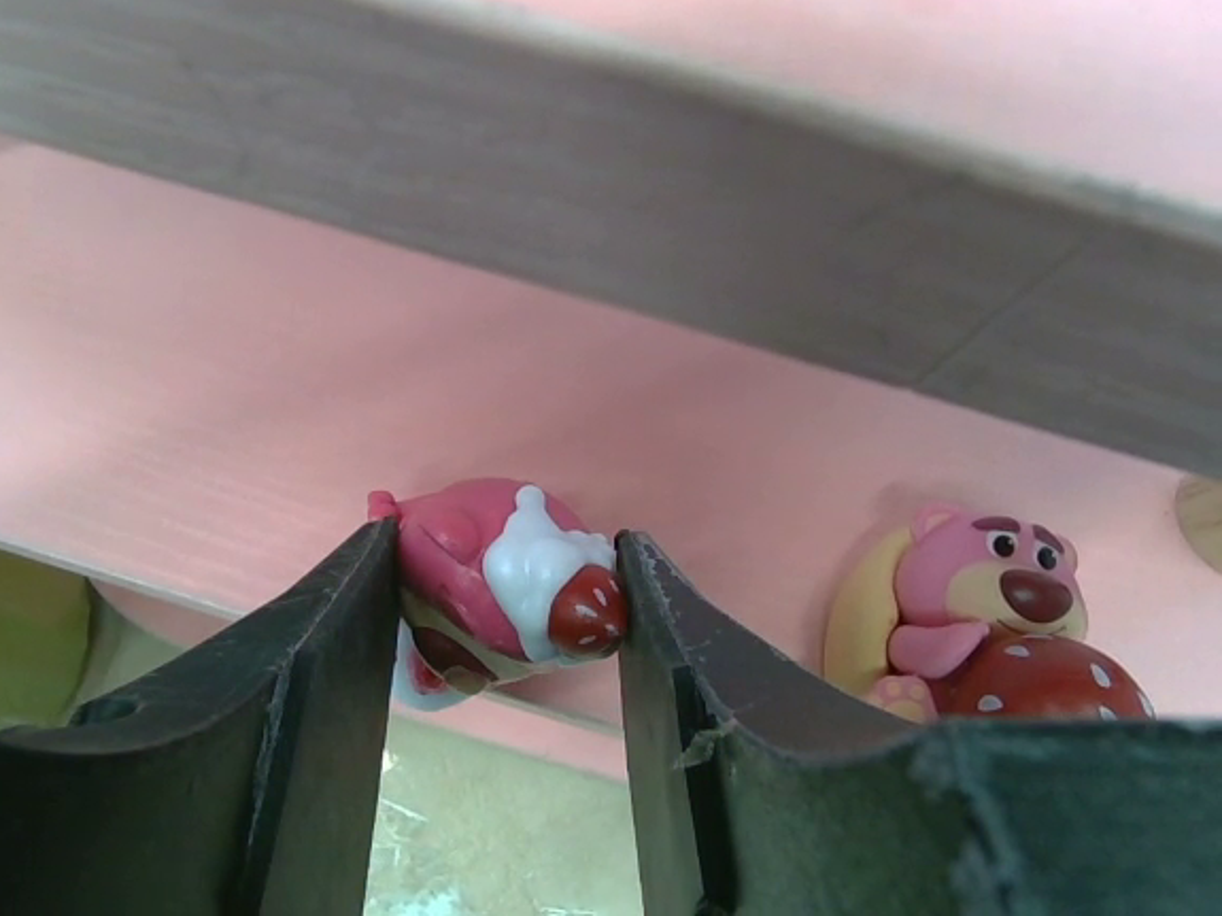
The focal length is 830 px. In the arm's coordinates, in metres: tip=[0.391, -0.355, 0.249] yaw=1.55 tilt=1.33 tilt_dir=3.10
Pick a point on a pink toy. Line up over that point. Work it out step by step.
Pink toy: at (511, 596)
Going straight down, the gripper lands at: (509, 549)
Offset right in the image ≈ -0.001 m
Offset up in the image ≈ -0.015 m
Image right, in the arm's axes = (cos(yaw), sin(yaw)) = (cos(1.55), sin(1.55)) = (0.021, 1.000)
Image up, in the arm's axes = (-sin(yaw), cos(yaw)) = (-1.000, 0.021)
Move = offset right · image right + offset up · image up = -0.001 · (0.021, 1.000) + (-0.015) · (-1.000, 0.021) = (0.015, -0.001) m
Goal = tip + move = (0.391, -0.355) + (0.015, -0.001) = (0.406, -0.356) m
Length of the move = √(0.015² + (-0.001)²) = 0.015 m
Lined up before the move (within 0.02 m)? 0.015 < 0.02, so yes
